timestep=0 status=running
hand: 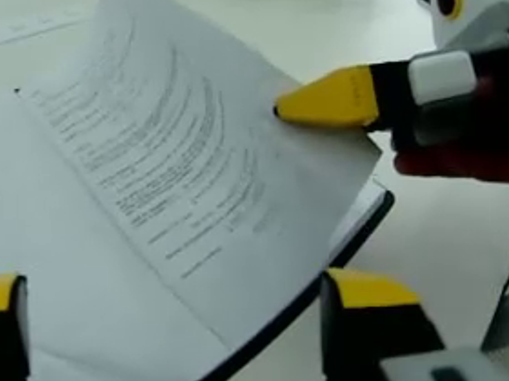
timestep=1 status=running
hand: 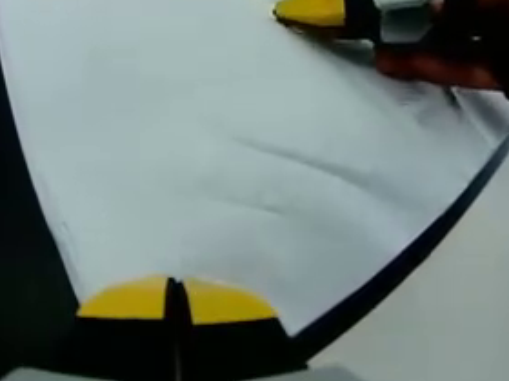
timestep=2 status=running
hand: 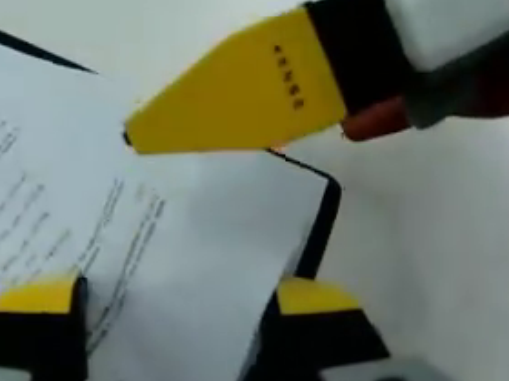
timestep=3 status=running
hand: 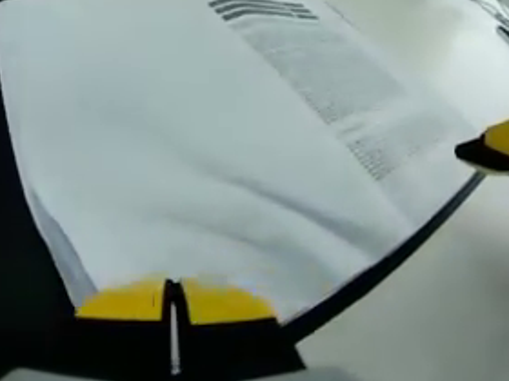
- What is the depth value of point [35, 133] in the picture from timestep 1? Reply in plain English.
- I'd say 15.2cm.
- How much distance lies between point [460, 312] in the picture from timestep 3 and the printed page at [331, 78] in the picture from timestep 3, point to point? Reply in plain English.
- Around 20.4cm.
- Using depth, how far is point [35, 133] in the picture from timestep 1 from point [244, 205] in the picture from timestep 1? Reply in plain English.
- 9.9cm or so.
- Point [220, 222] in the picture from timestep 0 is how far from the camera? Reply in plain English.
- The depth is 26.1cm.
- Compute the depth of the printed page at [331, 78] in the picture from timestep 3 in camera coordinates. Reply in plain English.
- About 29.8cm from the camera.
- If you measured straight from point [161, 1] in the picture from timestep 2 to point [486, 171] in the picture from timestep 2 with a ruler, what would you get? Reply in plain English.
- roughly 25.9cm
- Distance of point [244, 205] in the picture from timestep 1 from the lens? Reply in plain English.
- It's about 15.5cm away.
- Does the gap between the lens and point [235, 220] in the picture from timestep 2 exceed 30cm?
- No
